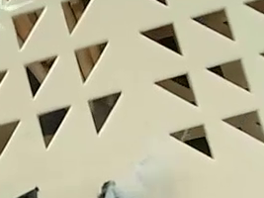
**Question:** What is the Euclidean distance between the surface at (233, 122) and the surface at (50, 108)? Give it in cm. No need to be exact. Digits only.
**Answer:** 6

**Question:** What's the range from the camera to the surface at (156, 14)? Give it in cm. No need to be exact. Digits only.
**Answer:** 17

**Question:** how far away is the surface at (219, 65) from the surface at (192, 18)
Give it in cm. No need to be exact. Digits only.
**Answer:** 2

